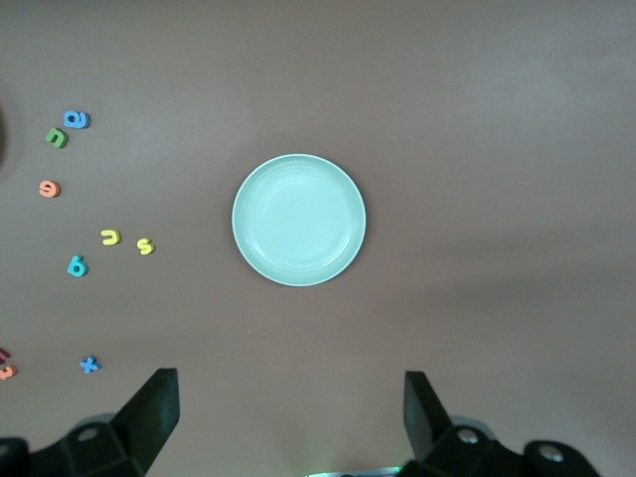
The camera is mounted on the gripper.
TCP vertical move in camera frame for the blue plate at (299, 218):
up
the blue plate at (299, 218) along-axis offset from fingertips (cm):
44
